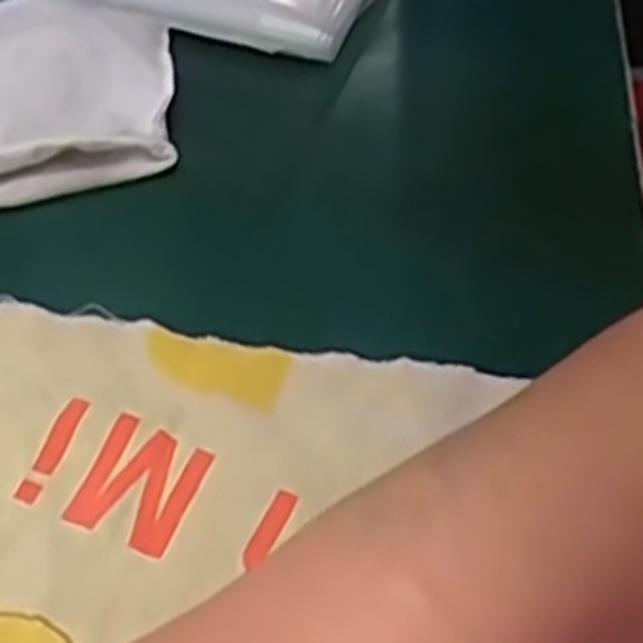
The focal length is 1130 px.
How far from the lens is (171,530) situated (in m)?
0.289

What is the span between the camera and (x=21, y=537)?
285mm

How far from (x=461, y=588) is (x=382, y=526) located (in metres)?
0.018

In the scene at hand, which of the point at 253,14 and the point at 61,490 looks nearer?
the point at 61,490

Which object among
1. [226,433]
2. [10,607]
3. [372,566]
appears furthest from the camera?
[226,433]

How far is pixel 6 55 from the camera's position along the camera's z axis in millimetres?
383

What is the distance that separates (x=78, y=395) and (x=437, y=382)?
0.099 meters

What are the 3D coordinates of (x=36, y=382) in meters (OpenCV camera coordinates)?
(-0.079, 0.017, 0.315)

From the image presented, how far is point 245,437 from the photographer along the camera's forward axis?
30.8 centimetres

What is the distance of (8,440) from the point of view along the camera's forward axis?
30.3 centimetres

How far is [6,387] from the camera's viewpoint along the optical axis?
31.4cm

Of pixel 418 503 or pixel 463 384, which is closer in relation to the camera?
pixel 418 503

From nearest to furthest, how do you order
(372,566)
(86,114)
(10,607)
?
(372,566) < (10,607) < (86,114)

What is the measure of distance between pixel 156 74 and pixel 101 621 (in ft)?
0.660

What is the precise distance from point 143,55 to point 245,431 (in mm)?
159

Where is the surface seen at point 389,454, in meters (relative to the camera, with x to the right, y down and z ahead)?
(0.018, 0.034, 0.303)

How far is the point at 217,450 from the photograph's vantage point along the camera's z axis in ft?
1.002

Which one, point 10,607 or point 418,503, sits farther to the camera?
point 10,607

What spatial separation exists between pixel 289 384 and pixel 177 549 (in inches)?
2.29

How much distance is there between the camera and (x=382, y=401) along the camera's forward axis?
0.314m

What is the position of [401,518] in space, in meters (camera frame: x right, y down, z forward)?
(0.014, 0.035, 0.209)

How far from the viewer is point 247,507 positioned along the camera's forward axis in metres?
0.295

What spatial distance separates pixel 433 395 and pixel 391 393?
0.011 m
